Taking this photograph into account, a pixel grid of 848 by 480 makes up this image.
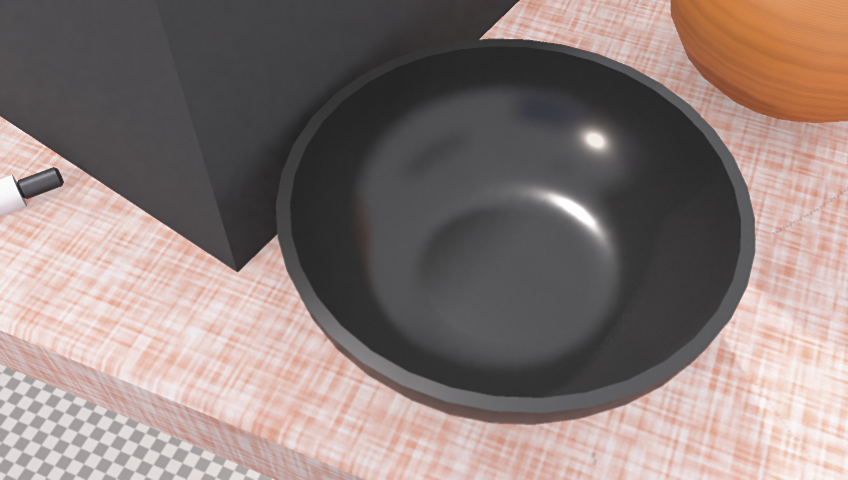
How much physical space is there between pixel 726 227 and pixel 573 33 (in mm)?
104

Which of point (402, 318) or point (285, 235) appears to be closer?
point (285, 235)

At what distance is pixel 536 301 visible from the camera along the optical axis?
8.33 inches

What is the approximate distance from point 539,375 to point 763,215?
8.1 cm

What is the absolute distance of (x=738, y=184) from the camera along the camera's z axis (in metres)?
0.19

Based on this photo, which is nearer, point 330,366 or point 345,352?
point 345,352

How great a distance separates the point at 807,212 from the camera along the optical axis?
23.3cm

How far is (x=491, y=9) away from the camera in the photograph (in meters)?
0.27

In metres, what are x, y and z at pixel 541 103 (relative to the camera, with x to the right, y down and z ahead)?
(0.031, -0.036, 0.230)

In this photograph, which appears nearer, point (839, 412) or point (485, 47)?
point (839, 412)

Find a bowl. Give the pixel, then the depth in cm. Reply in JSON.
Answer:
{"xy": [515, 230], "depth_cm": 22.4}

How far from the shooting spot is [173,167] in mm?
201

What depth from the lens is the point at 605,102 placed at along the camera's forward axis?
223 mm

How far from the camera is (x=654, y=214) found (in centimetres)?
21.6

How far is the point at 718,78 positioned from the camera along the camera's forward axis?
0.23 meters

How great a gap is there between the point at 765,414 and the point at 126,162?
16.2 cm

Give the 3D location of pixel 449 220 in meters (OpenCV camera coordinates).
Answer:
(0.007, -0.005, 0.226)

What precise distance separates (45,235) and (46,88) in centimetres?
3.9
